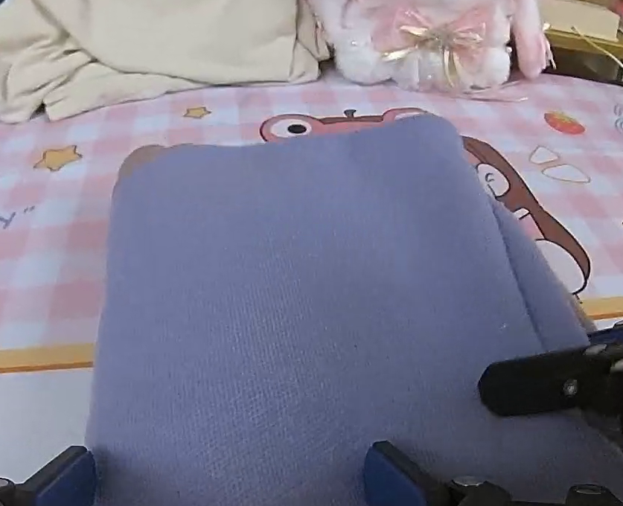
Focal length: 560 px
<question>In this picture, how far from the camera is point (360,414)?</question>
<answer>About 5.7 inches.</answer>
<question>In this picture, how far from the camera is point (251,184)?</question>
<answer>About 8.5 inches.</answer>
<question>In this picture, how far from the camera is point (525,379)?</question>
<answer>About 5.3 inches.</answer>
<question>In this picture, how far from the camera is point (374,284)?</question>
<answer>About 7.0 inches.</answer>
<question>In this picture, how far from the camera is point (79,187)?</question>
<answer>About 12.8 inches.</answer>
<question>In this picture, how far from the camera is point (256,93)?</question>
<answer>About 17.0 inches.</answer>
